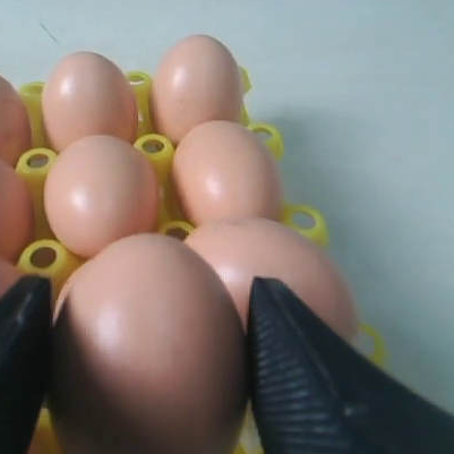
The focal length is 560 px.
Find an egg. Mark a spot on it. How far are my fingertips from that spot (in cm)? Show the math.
Where the fingertips would meet: pixel (153, 316), depth ~ 12.0 cm
Egg: pixel (148, 363), depth ~ 9.7 cm
Forward = object depth - fingertip depth = 9.7 - 12.0 = -2.3 cm
Right of the fingertips ~ -0.1 cm
Down from the fingertips ~ 0.2 cm
Distance = sqrt(forward**2 + right**2 + down**2) = sqrt((-2.3)**2 + (-0.1)**2 + 0.2**2) = 2.3 cm
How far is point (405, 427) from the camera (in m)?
0.067
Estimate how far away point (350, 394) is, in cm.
7.5
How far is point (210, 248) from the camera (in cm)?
17.1
